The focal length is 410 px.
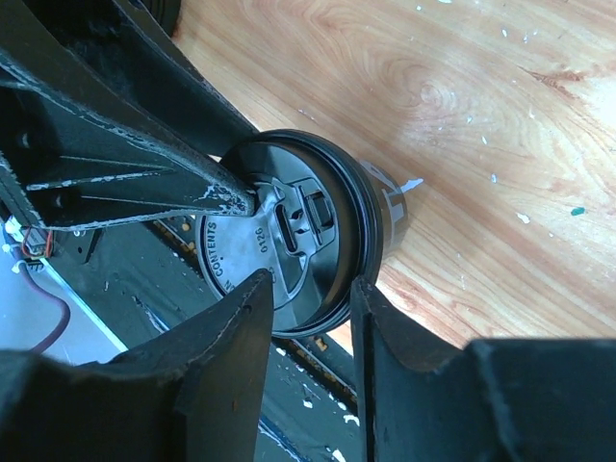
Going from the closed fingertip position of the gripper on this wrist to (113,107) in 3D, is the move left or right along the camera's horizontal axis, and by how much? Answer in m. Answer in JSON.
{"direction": "left", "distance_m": 0.063}

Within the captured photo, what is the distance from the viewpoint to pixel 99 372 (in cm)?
4.4

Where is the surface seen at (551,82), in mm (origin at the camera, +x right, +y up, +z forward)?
(122, 74, 198)

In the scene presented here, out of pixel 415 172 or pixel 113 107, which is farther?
pixel 415 172

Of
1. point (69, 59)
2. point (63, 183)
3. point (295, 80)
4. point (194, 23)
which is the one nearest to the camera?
point (69, 59)

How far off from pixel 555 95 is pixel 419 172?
78mm

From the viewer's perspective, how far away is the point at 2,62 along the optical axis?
0.354ft

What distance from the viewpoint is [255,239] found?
0.177m

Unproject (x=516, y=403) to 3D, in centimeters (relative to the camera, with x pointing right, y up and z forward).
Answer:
(1.6, -1.3, 3.1)

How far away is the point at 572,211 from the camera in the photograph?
0.664ft

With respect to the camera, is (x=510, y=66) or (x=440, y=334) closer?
(x=510, y=66)

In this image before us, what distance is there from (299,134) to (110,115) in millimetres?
70

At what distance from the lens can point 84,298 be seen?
0.412 m

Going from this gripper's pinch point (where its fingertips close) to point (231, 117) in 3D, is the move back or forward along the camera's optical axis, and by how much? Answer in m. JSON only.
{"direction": "forward", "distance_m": 0.032}

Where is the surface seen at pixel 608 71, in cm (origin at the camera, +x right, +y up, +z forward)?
(14.2, 7.5, 18.6)

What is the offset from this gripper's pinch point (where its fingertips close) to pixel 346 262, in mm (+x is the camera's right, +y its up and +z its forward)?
(14, 5, 8)

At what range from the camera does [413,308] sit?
0.252 metres

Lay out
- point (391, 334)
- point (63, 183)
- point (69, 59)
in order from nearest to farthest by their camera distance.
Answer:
1. point (391, 334)
2. point (69, 59)
3. point (63, 183)

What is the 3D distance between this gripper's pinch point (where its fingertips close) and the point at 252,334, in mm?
46

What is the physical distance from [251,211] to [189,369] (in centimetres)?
11.3

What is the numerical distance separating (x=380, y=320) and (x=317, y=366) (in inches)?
8.80

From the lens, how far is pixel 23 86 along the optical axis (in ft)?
0.407

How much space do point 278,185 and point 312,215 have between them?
0.019 metres

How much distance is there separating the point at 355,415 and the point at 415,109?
0.207 m

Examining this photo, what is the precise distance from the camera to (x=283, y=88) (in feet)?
0.898

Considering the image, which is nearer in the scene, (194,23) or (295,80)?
(295,80)

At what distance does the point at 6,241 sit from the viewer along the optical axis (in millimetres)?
467
